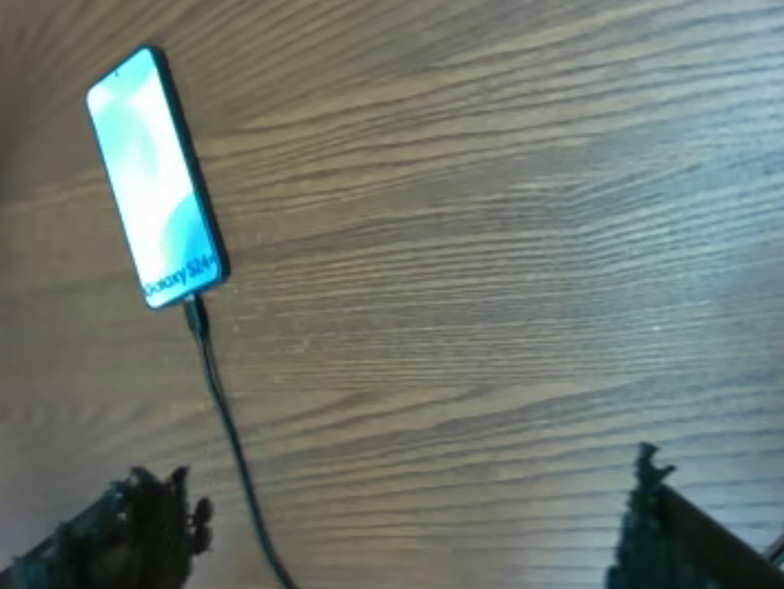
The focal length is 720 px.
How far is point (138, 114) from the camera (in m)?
0.460
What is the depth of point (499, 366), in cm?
35.6
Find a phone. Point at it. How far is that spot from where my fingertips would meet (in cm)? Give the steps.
Where the fingertips would meet: pixel (408, 515), depth ~ 9.5 cm
Phone: pixel (133, 102), depth ~ 46.2 cm
Ahead = object depth - fingertip depth = 46.2 - 9.5 = 36.7 cm
Right of the fingertips ~ -17.7 cm
Down from the fingertips ~ -13.0 cm
Straight-line distance = sqrt(ahead**2 + right**2 + down**2) = sqrt(36.7**2 + (-17.7)**2 + (-13.0)**2) = 42.8 cm
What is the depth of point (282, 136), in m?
0.414
